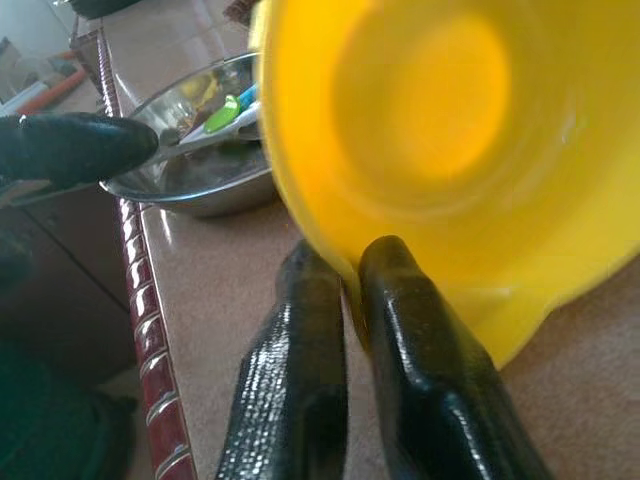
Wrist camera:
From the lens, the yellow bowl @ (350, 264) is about 83 mm away.
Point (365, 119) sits 119 mm from the camera.
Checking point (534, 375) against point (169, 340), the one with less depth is point (534, 375).
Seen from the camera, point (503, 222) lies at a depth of 126 mm.
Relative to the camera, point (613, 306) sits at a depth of 107 mm.
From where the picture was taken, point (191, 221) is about 194 mm away.
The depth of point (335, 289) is 72 mm.
